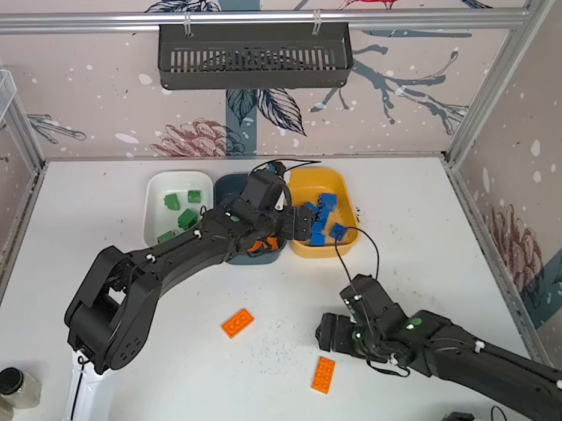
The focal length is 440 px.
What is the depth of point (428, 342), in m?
0.592
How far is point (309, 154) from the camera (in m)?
1.271
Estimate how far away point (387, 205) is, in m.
1.129
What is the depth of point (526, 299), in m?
0.988
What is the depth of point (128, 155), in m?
1.271
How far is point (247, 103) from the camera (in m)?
1.152
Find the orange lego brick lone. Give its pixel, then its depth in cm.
(325, 369), 85.6 cm
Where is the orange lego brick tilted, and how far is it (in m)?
(241, 320), 0.920 m
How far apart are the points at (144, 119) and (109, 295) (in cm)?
69.4
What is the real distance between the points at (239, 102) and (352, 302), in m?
0.635
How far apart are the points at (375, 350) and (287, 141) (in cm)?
67.7
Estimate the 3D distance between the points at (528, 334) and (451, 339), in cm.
56.1
